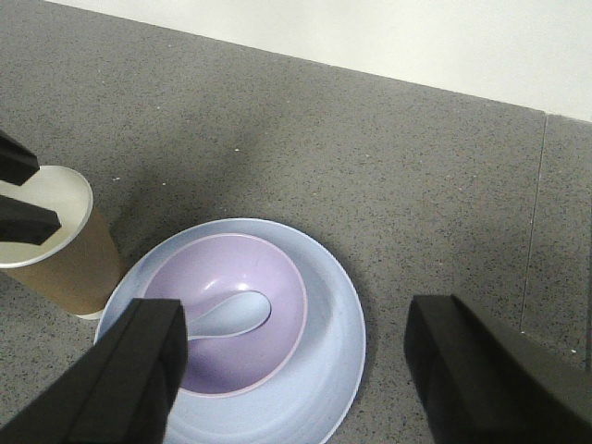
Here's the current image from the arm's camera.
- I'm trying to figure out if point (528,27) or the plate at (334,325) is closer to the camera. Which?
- the plate at (334,325)
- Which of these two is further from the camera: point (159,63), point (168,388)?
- point (159,63)
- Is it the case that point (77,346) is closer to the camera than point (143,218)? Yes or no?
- yes
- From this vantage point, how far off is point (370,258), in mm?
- approx. 450 mm
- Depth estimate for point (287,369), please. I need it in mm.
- approx. 381 mm
